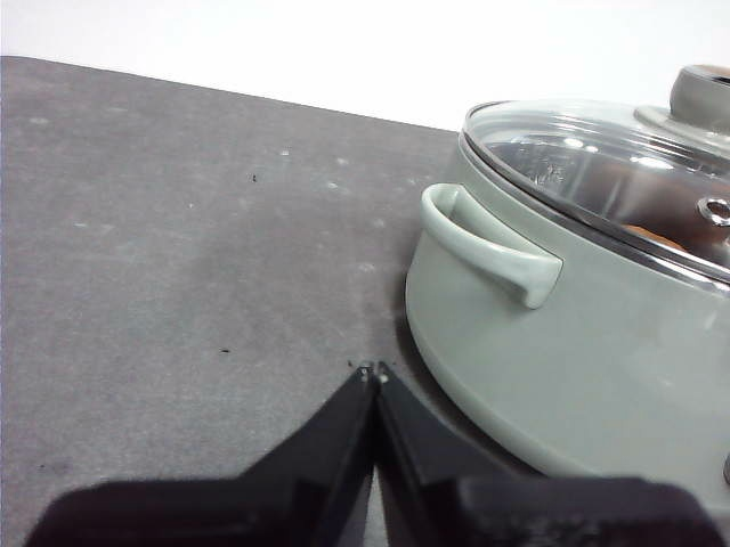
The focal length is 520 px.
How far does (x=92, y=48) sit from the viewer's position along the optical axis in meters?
0.679

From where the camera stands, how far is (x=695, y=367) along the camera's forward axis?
0.200m

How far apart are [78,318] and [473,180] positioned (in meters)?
0.234

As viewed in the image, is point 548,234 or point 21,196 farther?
point 21,196

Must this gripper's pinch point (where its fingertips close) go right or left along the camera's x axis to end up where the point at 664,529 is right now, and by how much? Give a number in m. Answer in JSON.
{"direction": "right", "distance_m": 0.029}

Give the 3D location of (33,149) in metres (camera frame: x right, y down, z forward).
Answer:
(-0.301, -0.110, 0.461)

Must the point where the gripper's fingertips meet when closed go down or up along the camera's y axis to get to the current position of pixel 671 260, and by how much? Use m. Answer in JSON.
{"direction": "up", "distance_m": 0.032}

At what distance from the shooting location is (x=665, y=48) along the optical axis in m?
0.776

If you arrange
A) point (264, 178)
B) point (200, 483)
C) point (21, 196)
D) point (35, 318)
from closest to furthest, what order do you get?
point (200, 483) < point (35, 318) < point (21, 196) < point (264, 178)

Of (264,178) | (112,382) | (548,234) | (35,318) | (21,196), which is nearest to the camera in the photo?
(548,234)

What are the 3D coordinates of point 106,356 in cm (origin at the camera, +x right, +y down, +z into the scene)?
(-14.4, 4.4, 28.1)

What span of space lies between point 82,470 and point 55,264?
16.2 centimetres

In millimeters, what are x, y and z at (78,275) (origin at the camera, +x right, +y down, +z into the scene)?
(-187, 1, 331)

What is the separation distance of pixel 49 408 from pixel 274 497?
0.243 metres

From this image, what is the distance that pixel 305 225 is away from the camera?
44.6cm

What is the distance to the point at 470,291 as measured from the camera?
254 millimetres

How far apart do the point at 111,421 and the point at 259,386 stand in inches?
2.86

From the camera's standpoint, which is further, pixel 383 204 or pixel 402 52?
pixel 402 52

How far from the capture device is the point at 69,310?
303 millimetres

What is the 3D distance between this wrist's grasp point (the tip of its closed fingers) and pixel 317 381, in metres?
0.171

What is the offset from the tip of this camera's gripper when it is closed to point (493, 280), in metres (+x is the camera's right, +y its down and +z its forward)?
(0.056, -0.024, 0.108)

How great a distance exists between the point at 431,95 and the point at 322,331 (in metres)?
0.545

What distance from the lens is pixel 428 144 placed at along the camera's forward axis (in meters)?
0.705

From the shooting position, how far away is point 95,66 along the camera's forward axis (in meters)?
0.692

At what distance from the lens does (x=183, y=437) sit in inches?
9.81

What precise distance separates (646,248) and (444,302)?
0.106 metres

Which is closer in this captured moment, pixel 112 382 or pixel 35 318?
pixel 112 382
